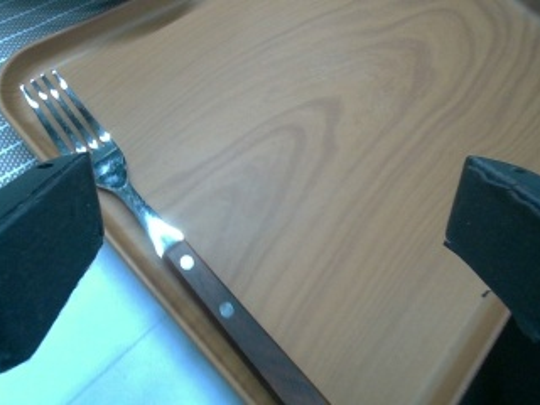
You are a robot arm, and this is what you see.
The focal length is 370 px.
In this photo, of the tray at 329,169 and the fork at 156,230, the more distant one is the tray.
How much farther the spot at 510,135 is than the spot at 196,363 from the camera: 96 millimetres.
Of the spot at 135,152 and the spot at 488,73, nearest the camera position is the spot at 135,152.
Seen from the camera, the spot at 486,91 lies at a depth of 264 millimetres.
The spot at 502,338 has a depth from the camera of 187 millimetres.
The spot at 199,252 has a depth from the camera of 171 millimetres.
